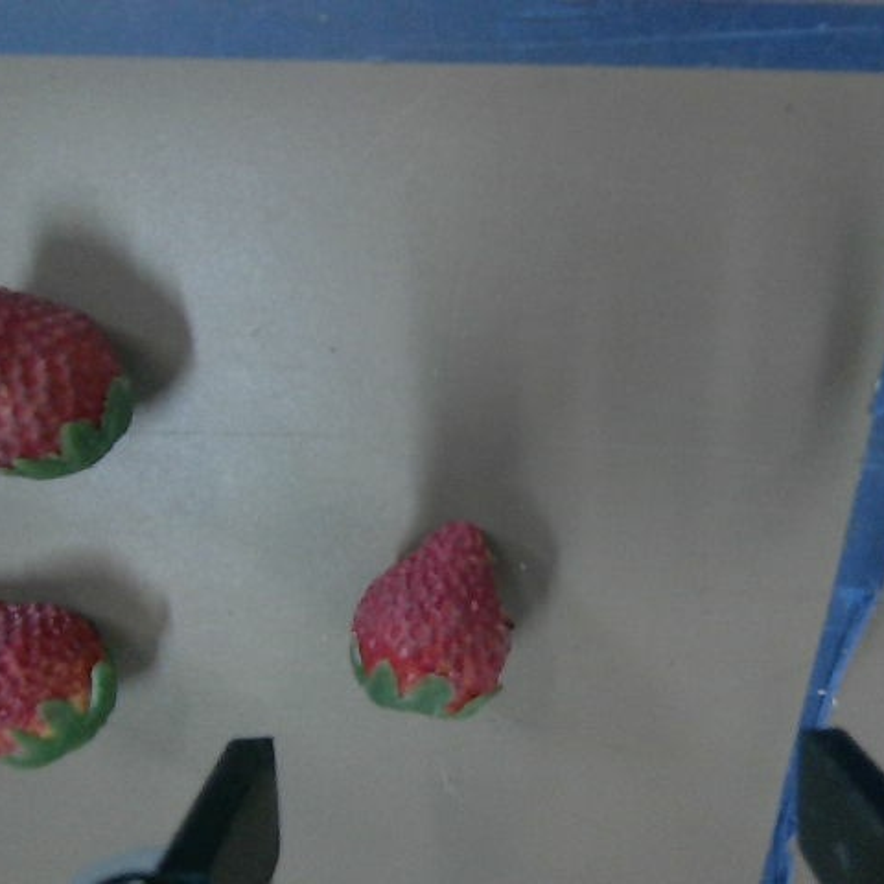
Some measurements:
Operator: Which side of the fingers is the strawberry located at <24, 395> on, and how far over in mm? Answer in JSON. Use signs: + is left.
Robot: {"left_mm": 83}
Operator: depth of the strawberry located at <24, 395>
Measure in mm. Answer in JSON.
Robot: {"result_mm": 137}
